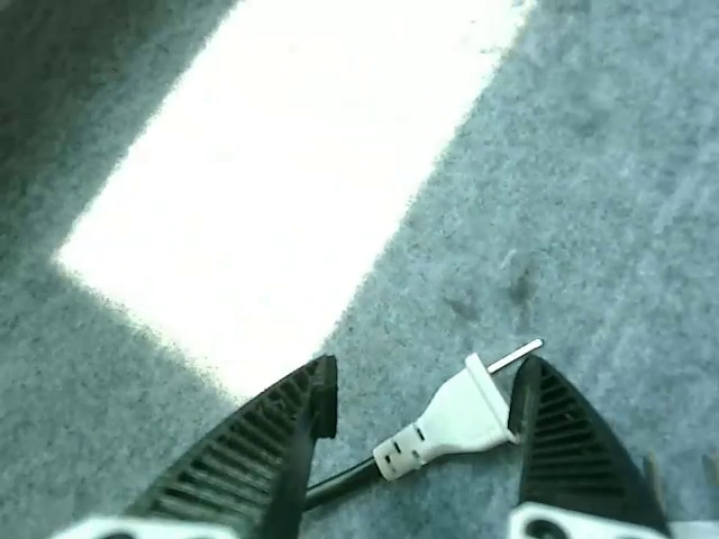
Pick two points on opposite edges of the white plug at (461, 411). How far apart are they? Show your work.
Actual span ≈ 2.1 cm
Opposite edges: (451, 378), (474, 452)
Span in the image = √((474 − 451)² + (452 − 378)²) = 77 px
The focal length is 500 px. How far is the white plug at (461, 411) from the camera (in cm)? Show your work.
Distance = focal length × actual span ÷ span in the image = 500 × 2.1 ÷ 77 = 13.6 cm
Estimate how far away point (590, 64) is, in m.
0.177
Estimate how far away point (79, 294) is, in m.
0.193
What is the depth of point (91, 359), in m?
0.182
